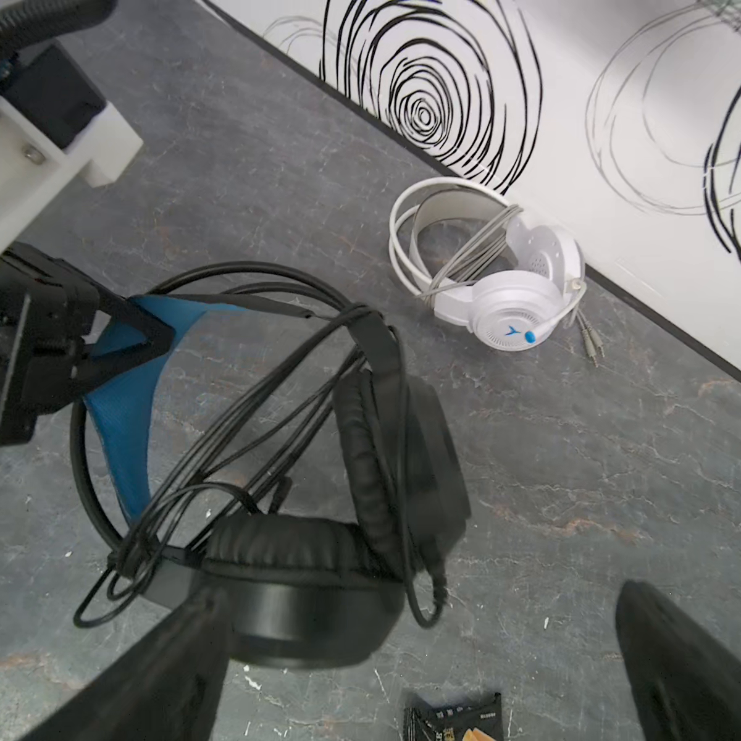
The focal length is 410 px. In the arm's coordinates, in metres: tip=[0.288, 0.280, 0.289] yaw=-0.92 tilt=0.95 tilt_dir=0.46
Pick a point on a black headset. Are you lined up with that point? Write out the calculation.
Black headset: at (311, 577)
Spot straight below the gripper: (364, 597)
Error right in the image ≈ -0.024 m
Error up in the image ≈ 0.007 m
Image right, in the arm's axes = (cos(yaw), sin(yaw)) = (cos(-0.92), sin(-0.92)) = (0.606, -0.796)
Image up, in the arm's axes = (-sin(yaw), cos(yaw)) = (0.796, 0.606)
Move = error right * image right + error up * image up = -0.024 * (0.606, -0.796) + 0.007 * (0.796, 0.606) = (-0.009, 0.023) m
Target = tip + move = (0.288, 0.280) + (-0.009, 0.023) = (0.279, 0.303) m
Length of the move = sqrt((-0.009)^2 + 0.023^2) = 0.025 m
Lined up (within 0.02 m)? 0.025 >= 0.02, so no
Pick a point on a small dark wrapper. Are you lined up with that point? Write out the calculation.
Small dark wrapper: at (476, 716)
Spot straight below the gripper: (364, 597)
Error right in the image ≈ 0.113 m
Error up in the image ≈ -0.081 m
Image right, in the arm's axes = (cos(yaw), sin(yaw)) = (cos(-0.92), sin(-0.92)) = (0.606, -0.796)
Image up, in the arm's axes = (-sin(yaw), cos(yaw)) = (0.796, 0.606)
Move = error right * image right + error up * image up = 0.113 * (0.606, -0.796) + (-0.081) * (0.796, 0.606) = (0.004, -0.139) m
Target = tip + move = (0.288, 0.280) + (0.004, -0.139) = (0.292, 0.141) m
Length of the move = sqrt(0.004^2 + (-0.139)^2) = 0.139 m
Lined up (within 0.02 m)? 0.139 >= 0.02, so no
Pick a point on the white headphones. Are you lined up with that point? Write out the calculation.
White headphones: at (513, 304)
Spot straight below the gripper: (364, 597)
Error right in the image ≈ 0.141 m
Error up in the image ≈ 0.226 m
Image right, in the arm's axes = (cos(yaw), sin(yaw)) = (cos(-0.92), sin(-0.92)) = (0.606, -0.796)
Image up, in the arm's axes = (-sin(yaw), cos(yaw)) = (0.796, 0.606)
Move = error right * image right + error up * image up = 0.141 * (0.606, -0.796) + 0.226 * (0.796, 0.606) = (0.265, 0.025) m
Target = tip + move = (0.288, 0.280) + (0.265, 0.025) = (0.553, 0.305) m
Length of the move = sqrt(0.265^2 + 0.025^2) = 0.266 m
Lined up (within 0.02 m)? 0.266 >= 0.02, so no
